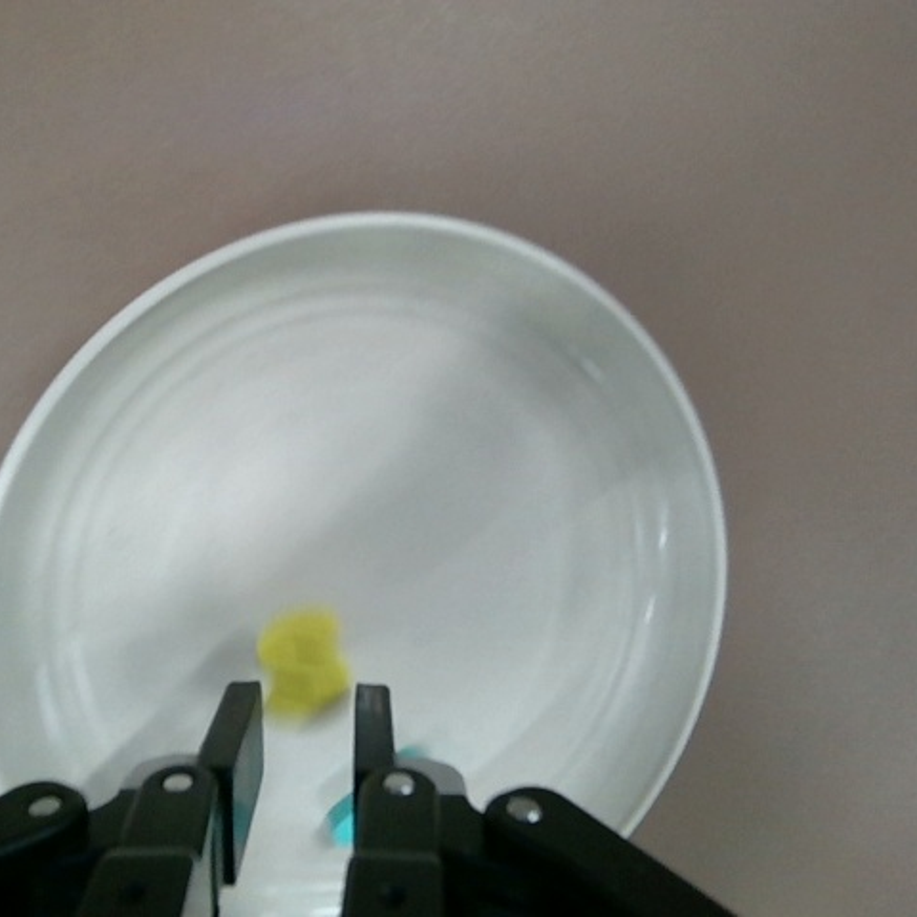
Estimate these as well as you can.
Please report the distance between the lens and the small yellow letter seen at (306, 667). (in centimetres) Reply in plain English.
Looking through the camera, the small yellow letter seen at (306, 667) is about 19.8 centimetres away.
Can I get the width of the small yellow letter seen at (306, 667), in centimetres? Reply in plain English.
The small yellow letter seen at (306, 667) measures 2.3 centimetres across.
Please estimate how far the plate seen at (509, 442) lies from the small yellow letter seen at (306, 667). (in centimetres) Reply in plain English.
The plate seen at (509, 442) and the small yellow letter seen at (306, 667) are 8.4 centimetres apart.
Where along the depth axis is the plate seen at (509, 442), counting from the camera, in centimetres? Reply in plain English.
The camera sees the plate seen at (509, 442) at a depth of 20.9 centimetres.
